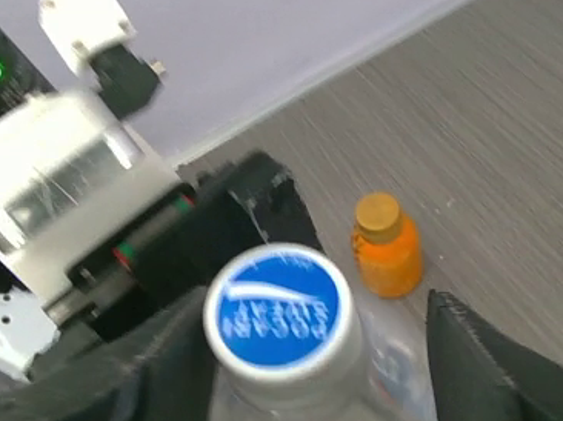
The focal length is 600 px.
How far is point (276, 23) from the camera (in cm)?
75.5
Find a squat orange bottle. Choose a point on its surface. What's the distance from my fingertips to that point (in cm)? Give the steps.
Where the fingertips would meet: pixel (320, 304), depth ~ 14.9 cm
Squat orange bottle: pixel (386, 248), depth ~ 52.5 cm
Forward = object depth - fingertip depth = 52.5 - 14.9 = 37.6 cm
Right of the fingertips ~ 5.1 cm
Down from the fingertips ~ -0.3 cm
Total distance = sqrt(forward**2 + right**2 + down**2) = sqrt(37.6**2 + 5.1**2 + (-0.3)**2) = 37.9 cm
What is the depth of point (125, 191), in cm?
18.1
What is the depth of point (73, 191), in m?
0.147
